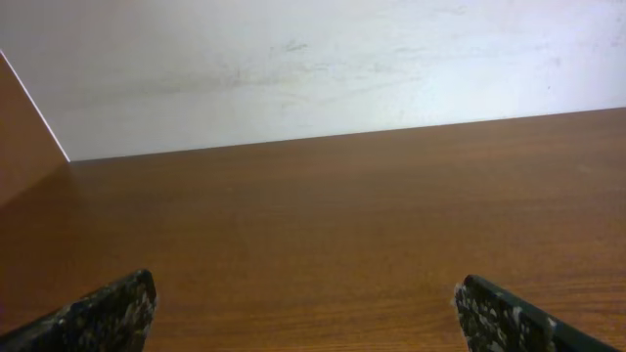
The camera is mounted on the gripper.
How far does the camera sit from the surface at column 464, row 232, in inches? 13.8in
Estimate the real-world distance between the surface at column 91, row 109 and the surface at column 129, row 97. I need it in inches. 3.4in
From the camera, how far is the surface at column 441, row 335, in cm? 25.1cm
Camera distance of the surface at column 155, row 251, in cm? 37.9cm
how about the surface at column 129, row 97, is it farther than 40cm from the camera yes
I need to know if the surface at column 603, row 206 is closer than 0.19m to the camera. no
